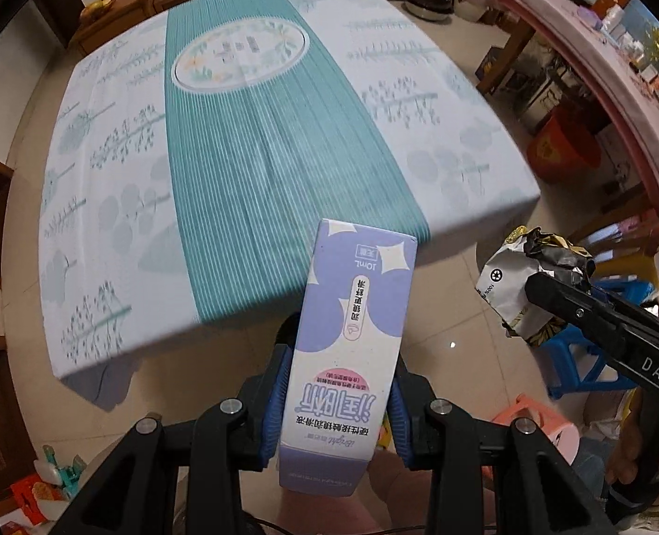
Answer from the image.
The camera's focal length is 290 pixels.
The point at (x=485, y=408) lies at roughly 0.84 m from the camera.
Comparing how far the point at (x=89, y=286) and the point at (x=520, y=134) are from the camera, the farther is the point at (x=520, y=134).
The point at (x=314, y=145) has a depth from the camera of 0.28 m.
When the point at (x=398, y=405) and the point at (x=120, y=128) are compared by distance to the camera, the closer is the point at (x=398, y=405).
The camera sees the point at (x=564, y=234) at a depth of 1.01 m.
